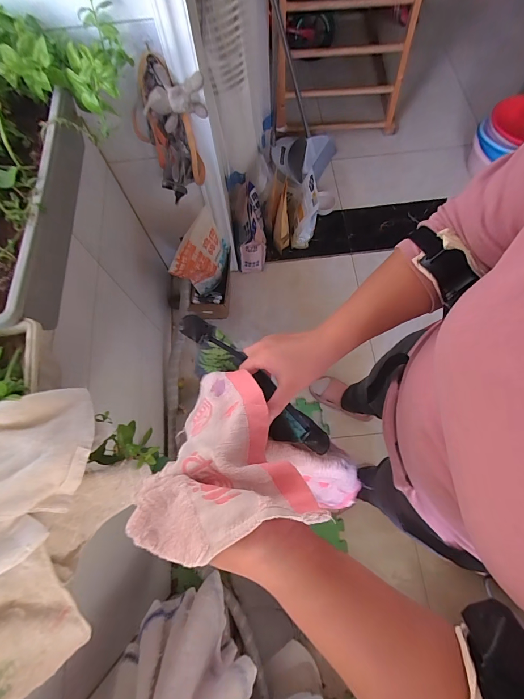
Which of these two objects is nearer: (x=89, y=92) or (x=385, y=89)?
(x=89, y=92)

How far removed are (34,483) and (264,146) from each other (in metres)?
1.562

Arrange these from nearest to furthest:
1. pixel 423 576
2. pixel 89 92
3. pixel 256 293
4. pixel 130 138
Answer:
pixel 89 92, pixel 130 138, pixel 423 576, pixel 256 293

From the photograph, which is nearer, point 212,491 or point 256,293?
point 212,491

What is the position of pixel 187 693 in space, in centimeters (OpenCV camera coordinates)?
(-11.7, 54.6, 51.9)

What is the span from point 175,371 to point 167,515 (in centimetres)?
97.1

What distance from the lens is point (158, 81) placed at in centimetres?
71.6

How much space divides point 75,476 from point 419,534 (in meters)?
0.498

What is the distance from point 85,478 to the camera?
1.372 ft

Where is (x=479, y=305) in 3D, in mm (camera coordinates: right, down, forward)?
(161, -33, 242)

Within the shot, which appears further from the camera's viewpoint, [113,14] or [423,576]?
[423,576]

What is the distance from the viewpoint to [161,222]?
3.898ft

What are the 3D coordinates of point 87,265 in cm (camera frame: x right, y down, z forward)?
(-57.2, -27.6, 107.3)

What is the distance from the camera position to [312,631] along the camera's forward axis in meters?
0.226

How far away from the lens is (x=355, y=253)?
1.476 metres

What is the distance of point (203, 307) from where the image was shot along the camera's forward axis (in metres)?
1.266

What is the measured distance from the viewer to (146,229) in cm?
118.0

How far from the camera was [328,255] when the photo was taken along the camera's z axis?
149.4 cm

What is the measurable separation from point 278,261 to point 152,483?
1.312 metres

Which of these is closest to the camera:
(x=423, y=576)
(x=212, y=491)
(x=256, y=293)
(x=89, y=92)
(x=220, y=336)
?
(x=212, y=491)

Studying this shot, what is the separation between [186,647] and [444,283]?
71.9cm

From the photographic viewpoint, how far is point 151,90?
2.374ft

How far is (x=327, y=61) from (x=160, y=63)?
1.201 m
